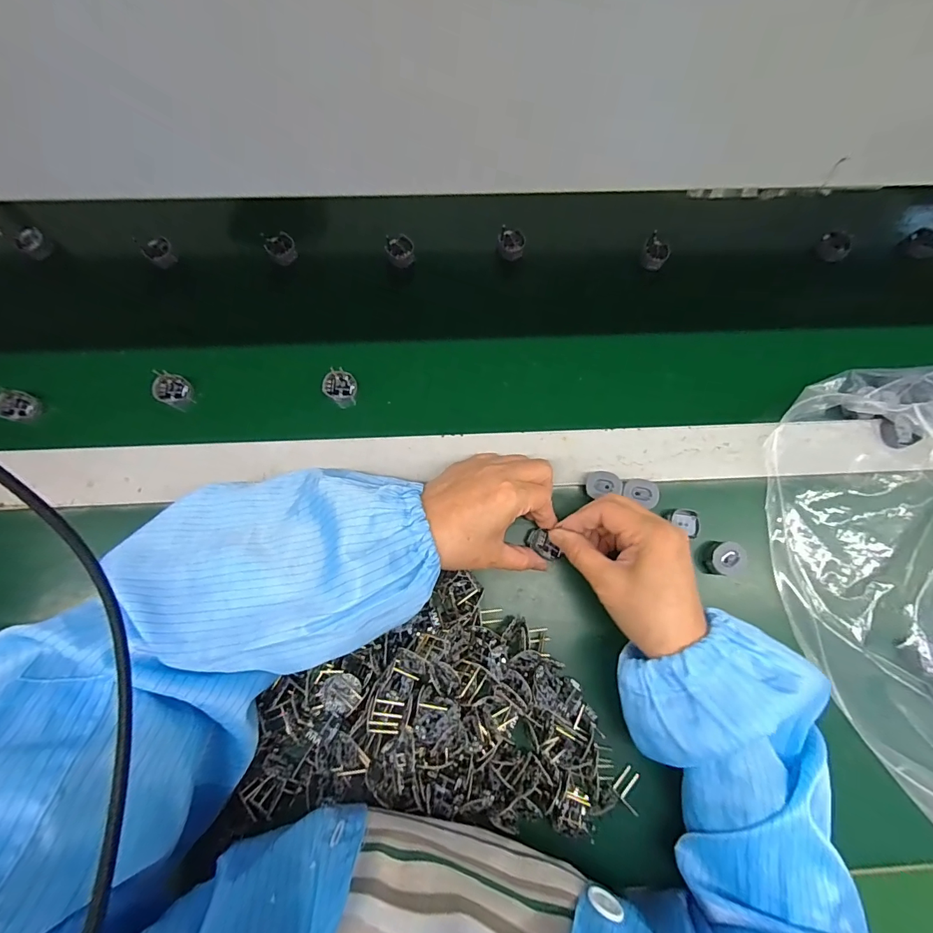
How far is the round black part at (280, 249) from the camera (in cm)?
41.9
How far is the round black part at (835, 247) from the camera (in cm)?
44.0
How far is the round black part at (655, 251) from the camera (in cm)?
42.2
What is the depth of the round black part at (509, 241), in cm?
42.1
